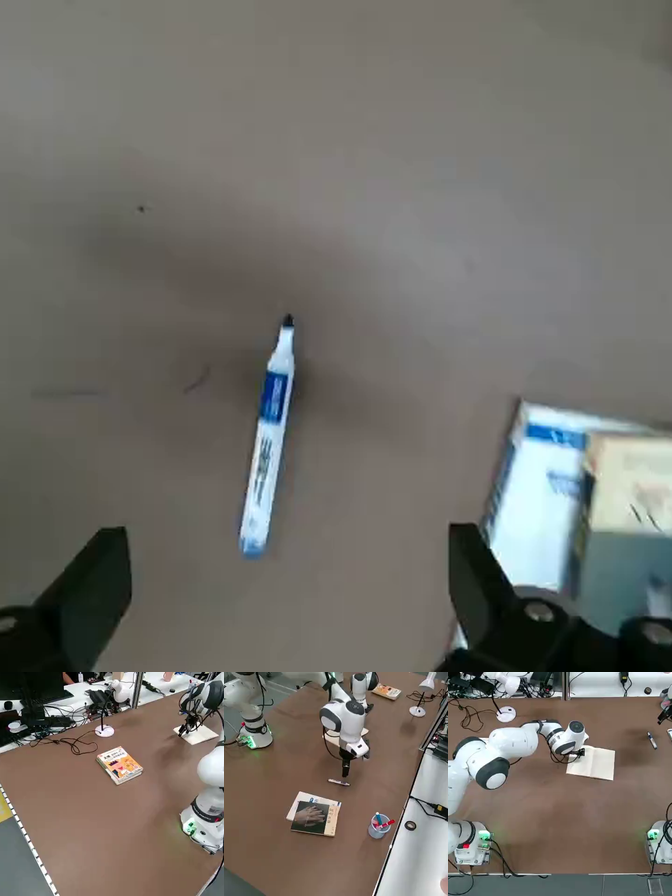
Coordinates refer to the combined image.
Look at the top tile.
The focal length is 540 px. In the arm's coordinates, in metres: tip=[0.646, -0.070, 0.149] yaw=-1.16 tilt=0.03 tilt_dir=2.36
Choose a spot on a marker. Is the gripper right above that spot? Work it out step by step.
Marker: pixel (269, 446)
Going straight down, the gripper lands at: (317, 403)
Gap right in the image ≈ -0.026 m
Gap up in the image ≈ -0.022 m
Image right, in the arm's axes = (cos(yaw), sin(yaw)) = (cos(-1.16), sin(-1.16)) = (0.399, -0.917)
Image up, in the arm's axes = (-sin(yaw), cos(yaw)) = (0.917, 0.399)
Move = gap right × image right + gap up × image up = -0.026 × (0.399, -0.917) + (-0.022) × (0.917, 0.399) = (-0.031, 0.015) m
New position = tip + move = (0.646, -0.070) + (-0.031, 0.015) = (0.615, -0.055) m
Distance to move = √((-0.031)² + 0.015²) = 0.034 m
Lined up (within 0.02 m)? 0.034 ≥ 0.02, so no
